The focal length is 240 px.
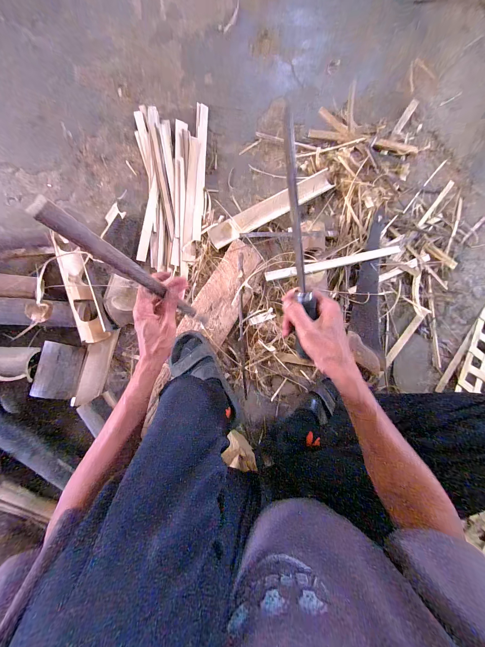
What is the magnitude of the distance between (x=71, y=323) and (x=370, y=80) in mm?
1098

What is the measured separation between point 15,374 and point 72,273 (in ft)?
0.87

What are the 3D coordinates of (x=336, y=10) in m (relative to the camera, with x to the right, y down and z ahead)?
(0.294, -0.976, 0.737)

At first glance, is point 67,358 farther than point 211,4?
No

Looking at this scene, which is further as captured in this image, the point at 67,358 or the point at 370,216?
the point at 370,216

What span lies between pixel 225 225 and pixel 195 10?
675mm

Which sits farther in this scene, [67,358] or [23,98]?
[23,98]

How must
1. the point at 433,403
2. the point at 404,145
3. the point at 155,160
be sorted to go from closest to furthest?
1. the point at 433,403
2. the point at 155,160
3. the point at 404,145

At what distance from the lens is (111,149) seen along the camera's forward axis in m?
0.67

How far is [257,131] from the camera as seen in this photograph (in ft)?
2.30

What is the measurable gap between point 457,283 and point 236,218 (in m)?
0.68

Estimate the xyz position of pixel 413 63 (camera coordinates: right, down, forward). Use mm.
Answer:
(526, -800, 728)

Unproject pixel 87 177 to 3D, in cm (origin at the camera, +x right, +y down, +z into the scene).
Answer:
(-43.6, -41.0, 66.4)

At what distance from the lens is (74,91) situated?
2.196 ft

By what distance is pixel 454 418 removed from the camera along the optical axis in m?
0.48

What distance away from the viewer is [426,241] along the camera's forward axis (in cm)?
69.7

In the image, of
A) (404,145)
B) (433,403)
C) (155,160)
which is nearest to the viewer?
(433,403)

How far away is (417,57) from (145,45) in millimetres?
826

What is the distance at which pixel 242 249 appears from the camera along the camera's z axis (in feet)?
2.02

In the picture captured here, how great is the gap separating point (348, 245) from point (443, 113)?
55.0 cm

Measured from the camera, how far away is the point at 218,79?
2.304 ft

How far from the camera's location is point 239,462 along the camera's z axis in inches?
20.79

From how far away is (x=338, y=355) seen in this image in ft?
0.98
